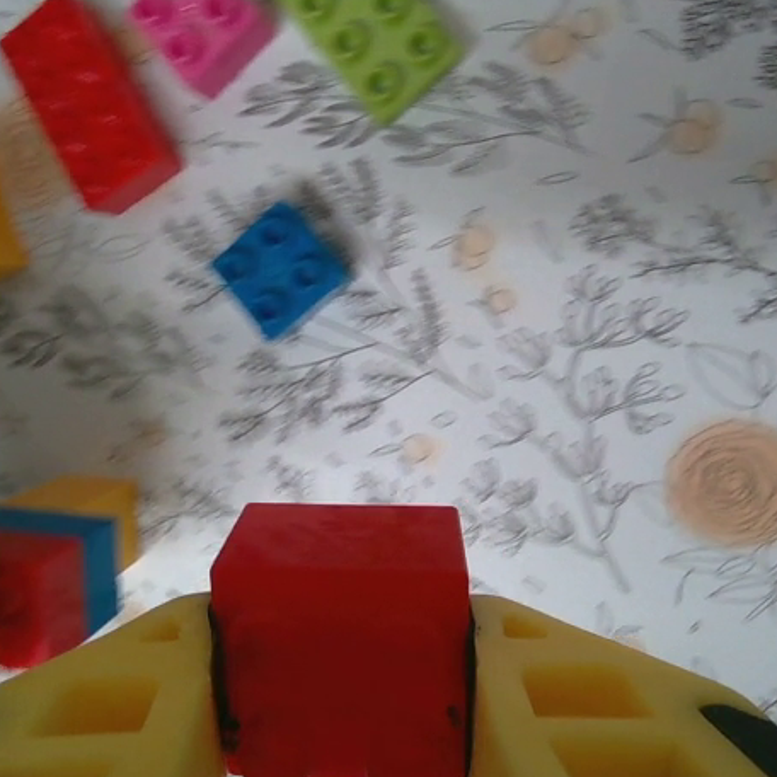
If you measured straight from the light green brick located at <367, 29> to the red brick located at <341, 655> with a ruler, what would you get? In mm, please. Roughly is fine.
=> Just about 180 millimetres.
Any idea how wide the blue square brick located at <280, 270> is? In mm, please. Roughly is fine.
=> Something like 33 millimetres.
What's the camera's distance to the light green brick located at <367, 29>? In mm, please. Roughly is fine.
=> About 196 millimetres from the camera.
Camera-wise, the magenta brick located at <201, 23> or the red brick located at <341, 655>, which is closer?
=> The red brick sits closer.
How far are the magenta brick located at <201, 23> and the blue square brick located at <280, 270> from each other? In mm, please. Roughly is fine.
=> It's about 78 millimetres.
